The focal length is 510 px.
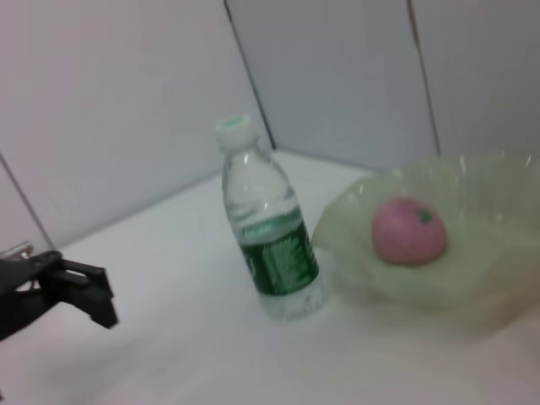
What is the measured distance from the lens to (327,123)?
0.712 m

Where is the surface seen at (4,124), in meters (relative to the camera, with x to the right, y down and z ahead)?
(-0.365, -0.107, 0.695)

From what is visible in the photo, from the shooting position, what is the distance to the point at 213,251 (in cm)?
60.8

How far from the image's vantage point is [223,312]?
48.2 centimetres

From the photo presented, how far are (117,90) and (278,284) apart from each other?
1.539 ft

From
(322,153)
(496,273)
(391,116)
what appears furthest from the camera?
(322,153)

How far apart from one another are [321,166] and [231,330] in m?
0.360

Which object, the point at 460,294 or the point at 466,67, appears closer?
the point at 460,294

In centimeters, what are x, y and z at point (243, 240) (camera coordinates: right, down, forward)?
(-2.6, 3.0, 40.8)

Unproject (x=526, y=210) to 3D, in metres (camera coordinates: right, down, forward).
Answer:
(0.216, 0.006, 0.446)

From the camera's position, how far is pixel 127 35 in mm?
740

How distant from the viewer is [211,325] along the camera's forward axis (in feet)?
1.541

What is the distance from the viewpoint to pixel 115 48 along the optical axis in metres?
0.736

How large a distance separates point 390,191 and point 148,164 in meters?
0.433

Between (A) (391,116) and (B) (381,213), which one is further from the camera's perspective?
(A) (391,116)

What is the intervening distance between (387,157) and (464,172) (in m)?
0.147

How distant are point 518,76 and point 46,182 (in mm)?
618

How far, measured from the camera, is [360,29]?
562 millimetres

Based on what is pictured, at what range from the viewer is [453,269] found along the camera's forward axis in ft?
1.411

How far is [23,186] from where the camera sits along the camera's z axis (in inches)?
28.57

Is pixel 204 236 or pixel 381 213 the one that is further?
pixel 204 236

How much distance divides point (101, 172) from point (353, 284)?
0.472m

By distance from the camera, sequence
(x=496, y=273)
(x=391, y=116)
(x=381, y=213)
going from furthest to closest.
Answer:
(x=391, y=116), (x=381, y=213), (x=496, y=273)
